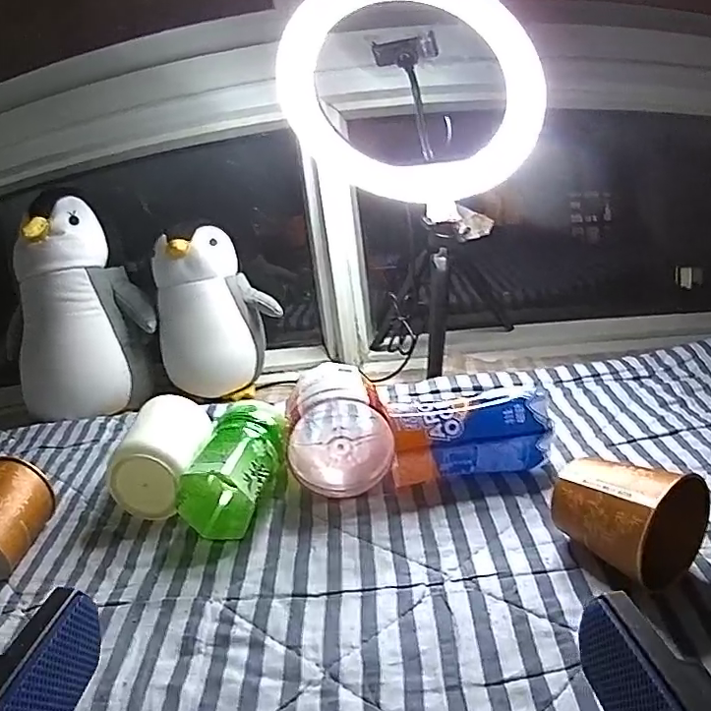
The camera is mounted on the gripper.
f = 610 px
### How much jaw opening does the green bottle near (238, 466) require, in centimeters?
~6.3 cm

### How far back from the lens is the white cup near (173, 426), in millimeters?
~500 mm

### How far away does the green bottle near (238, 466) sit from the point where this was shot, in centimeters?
~44.2 cm

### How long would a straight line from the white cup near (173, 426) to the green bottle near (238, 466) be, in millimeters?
~92 mm

